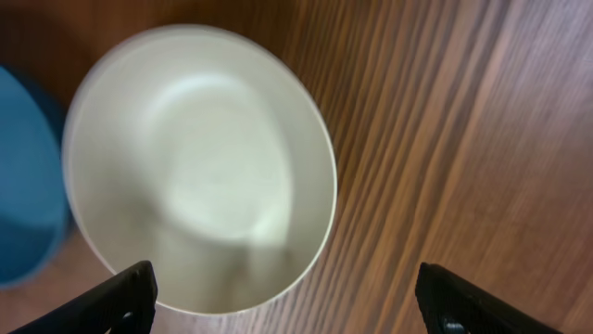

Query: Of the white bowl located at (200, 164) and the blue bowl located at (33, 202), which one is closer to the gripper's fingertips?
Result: the white bowl
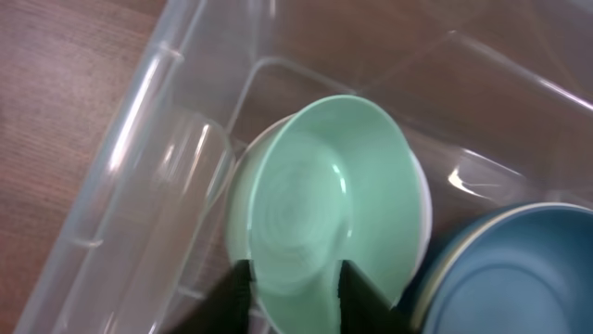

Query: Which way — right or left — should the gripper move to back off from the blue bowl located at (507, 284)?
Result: left
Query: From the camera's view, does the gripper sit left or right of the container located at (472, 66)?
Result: left
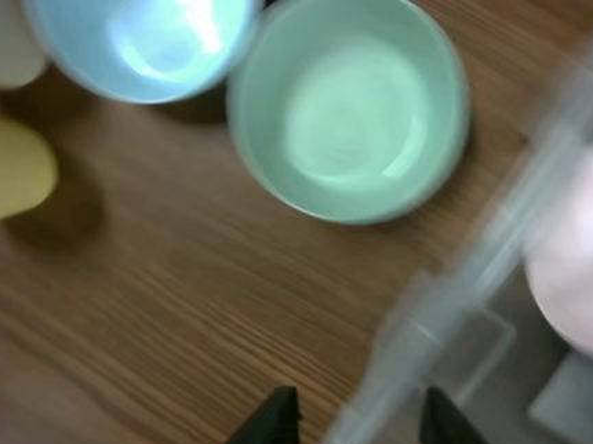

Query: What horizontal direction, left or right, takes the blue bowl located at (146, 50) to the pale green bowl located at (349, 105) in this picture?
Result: right
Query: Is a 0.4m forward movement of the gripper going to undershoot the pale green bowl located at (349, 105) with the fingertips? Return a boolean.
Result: false
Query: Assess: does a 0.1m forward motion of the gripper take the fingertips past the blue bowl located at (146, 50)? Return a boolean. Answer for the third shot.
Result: false
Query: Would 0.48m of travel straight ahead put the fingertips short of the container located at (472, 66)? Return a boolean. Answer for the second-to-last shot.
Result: false
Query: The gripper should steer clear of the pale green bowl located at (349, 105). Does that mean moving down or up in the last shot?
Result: down
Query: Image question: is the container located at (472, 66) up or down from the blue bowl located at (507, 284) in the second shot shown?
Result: up
